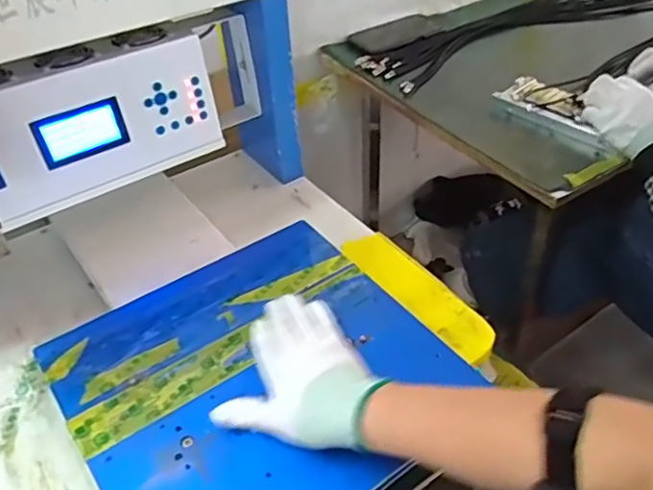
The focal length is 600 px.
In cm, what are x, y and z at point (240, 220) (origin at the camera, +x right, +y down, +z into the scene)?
(-10.3, -2.9, 73.3)

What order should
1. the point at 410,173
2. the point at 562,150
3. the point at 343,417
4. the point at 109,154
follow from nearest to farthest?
the point at 343,417 < the point at 109,154 < the point at 562,150 < the point at 410,173

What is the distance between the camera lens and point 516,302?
2.952 ft

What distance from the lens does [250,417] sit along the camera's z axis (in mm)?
477

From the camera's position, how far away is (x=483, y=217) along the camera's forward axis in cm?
117.7

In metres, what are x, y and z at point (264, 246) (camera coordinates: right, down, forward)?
(-0.067, 0.002, 0.662)

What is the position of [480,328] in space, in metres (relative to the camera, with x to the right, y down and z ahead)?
(0.159, 0.086, 0.604)

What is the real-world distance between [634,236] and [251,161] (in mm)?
506

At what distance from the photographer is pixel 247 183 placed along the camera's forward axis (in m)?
0.80

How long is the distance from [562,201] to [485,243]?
225 mm

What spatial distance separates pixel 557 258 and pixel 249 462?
1.751 ft

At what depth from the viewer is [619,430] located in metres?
0.35

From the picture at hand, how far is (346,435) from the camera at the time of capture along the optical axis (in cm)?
43.2

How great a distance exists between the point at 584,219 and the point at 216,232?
18.02 inches

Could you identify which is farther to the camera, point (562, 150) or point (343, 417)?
point (562, 150)

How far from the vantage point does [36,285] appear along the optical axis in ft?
2.22

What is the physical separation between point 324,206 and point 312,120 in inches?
10.84

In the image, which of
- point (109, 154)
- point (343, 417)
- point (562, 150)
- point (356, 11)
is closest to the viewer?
point (343, 417)

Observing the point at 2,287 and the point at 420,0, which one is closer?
the point at 2,287

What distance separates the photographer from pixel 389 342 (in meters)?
0.54

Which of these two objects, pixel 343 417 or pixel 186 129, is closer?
pixel 343 417

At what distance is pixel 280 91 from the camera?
0.72 meters

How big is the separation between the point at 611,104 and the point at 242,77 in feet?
1.45
